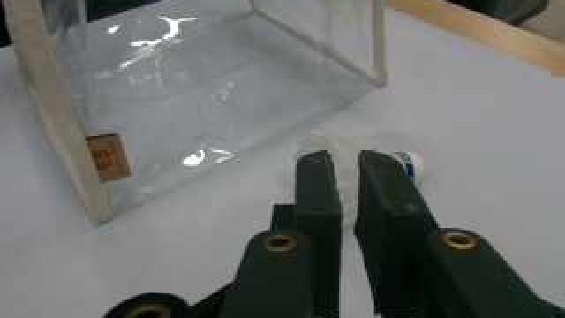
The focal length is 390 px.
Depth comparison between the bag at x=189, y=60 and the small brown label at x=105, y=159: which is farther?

The bag is the farther one.

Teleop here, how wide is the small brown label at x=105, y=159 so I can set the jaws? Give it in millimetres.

roughly 17 mm

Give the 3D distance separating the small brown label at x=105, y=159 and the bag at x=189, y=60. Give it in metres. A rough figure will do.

My estimate is 0.18 m.

